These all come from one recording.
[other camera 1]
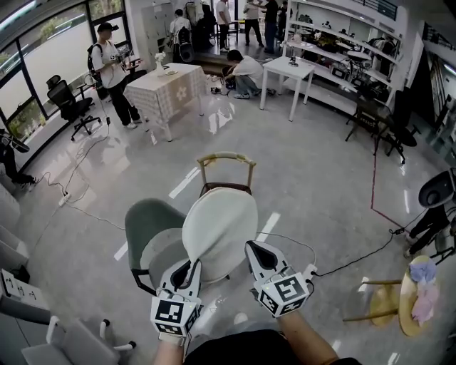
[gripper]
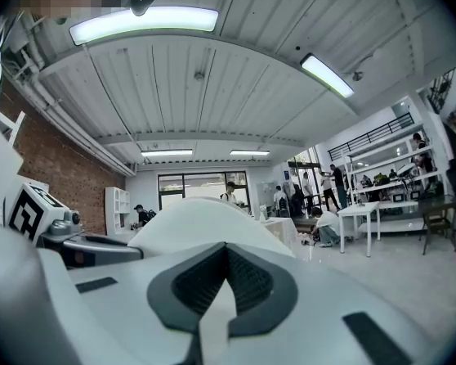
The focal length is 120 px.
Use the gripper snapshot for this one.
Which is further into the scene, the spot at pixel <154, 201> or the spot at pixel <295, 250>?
spot at pixel <154, 201>
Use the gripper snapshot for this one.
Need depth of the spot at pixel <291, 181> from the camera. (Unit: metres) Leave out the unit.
4.99
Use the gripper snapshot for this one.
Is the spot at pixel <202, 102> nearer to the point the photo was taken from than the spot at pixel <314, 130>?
Yep
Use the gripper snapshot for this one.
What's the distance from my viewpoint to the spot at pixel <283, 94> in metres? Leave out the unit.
1.75
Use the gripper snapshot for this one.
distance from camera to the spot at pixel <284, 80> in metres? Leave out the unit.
1.47
